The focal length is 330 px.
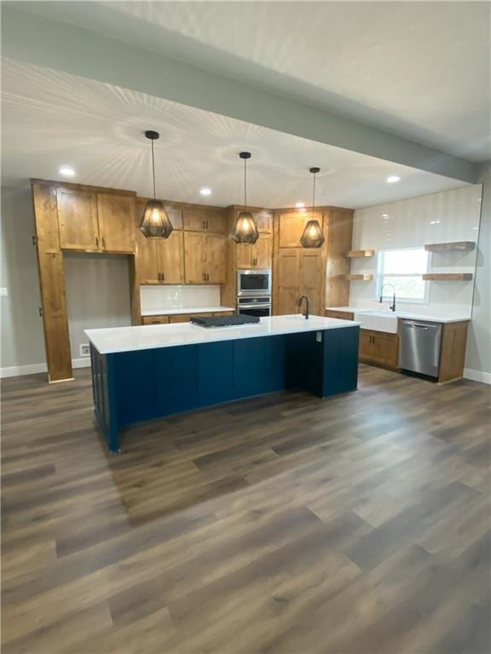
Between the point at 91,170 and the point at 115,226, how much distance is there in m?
0.91

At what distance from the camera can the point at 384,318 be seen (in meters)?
4.87

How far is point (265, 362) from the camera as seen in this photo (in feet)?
12.4

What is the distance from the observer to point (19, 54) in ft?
6.04

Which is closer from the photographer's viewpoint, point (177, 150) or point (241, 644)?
point (241, 644)

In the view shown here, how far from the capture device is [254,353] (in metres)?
3.68

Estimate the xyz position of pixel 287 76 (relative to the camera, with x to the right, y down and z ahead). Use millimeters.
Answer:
(308, -1834, 2387)

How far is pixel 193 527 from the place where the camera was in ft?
6.16

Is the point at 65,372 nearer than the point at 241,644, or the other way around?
the point at 241,644

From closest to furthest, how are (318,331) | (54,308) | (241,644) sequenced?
1. (241,644)
2. (318,331)
3. (54,308)

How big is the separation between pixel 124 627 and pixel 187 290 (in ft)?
15.9

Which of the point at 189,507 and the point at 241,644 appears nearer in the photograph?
the point at 241,644

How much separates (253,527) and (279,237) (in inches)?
192

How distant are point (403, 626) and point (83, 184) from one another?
198 inches

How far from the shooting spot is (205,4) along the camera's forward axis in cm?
174

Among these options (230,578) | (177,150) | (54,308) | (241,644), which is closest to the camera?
(241,644)

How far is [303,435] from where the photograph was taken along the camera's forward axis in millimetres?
2938

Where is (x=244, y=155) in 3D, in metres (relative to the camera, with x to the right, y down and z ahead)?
(-0.01, -1.69, 3.22)

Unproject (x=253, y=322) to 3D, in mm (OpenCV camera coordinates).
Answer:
(90, -52, 3629)

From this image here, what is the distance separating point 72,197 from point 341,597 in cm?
481

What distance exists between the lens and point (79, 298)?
489 cm

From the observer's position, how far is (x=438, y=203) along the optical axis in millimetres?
4691

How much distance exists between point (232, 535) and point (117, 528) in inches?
26.0
